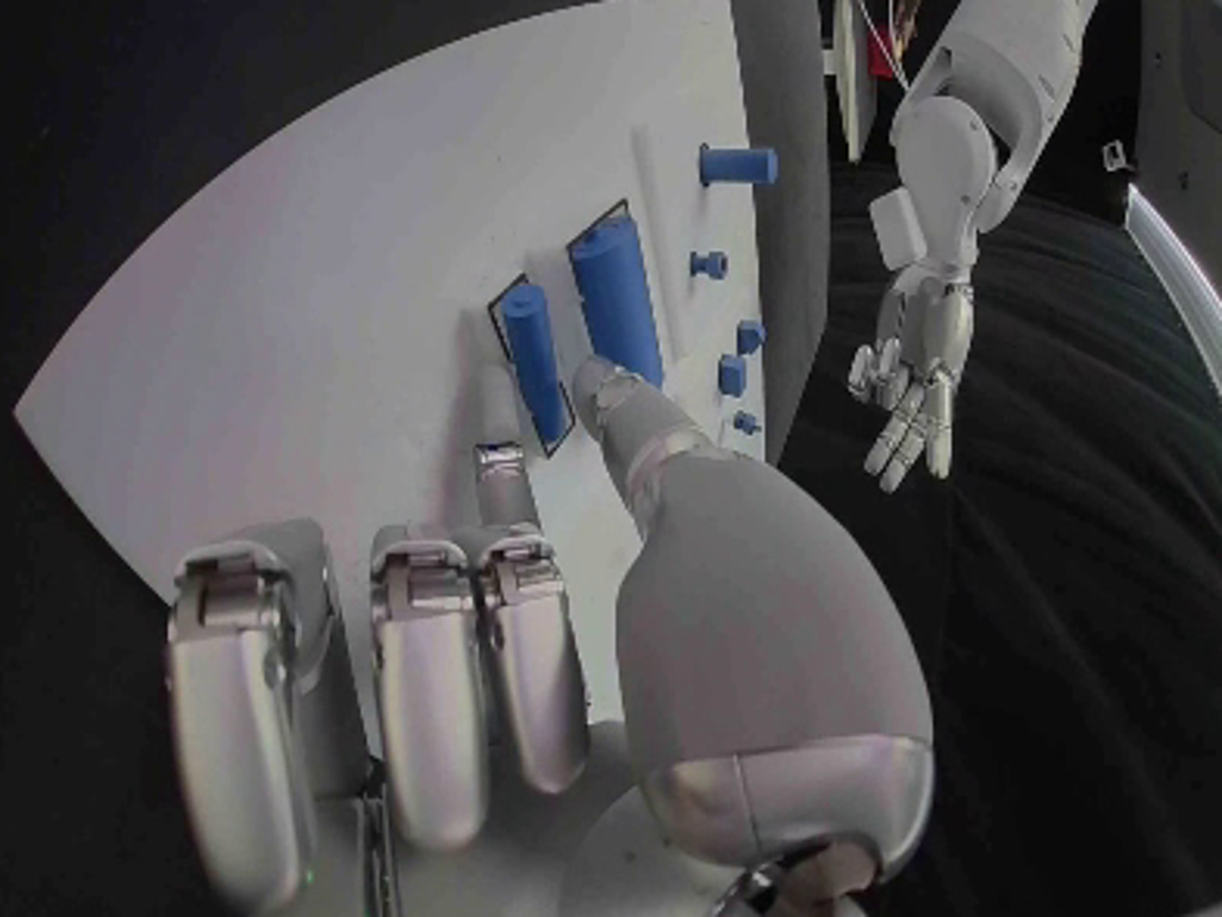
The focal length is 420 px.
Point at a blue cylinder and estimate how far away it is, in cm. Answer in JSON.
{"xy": [607, 259], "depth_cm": 14.2}
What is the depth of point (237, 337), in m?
0.080
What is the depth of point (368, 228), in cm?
10.0
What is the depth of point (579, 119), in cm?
14.9
